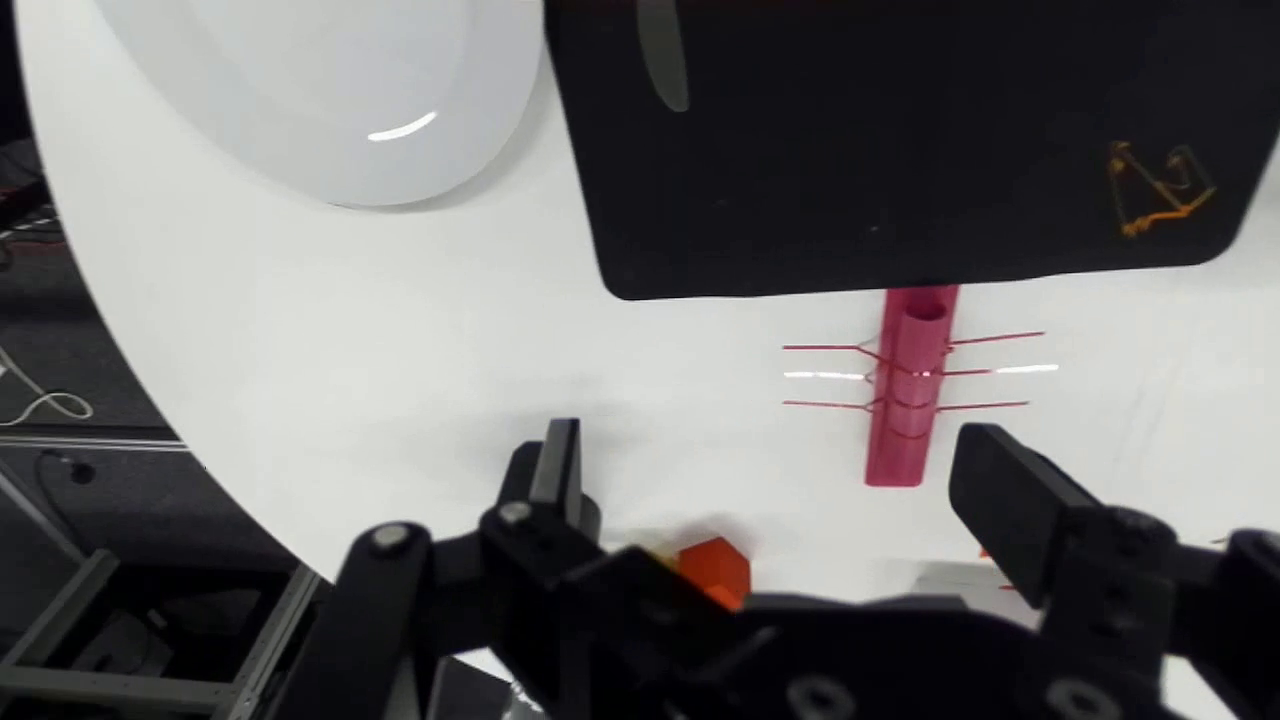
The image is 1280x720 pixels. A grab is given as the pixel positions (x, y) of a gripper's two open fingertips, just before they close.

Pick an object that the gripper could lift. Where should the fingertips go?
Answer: [[863, 402], [946, 401]]

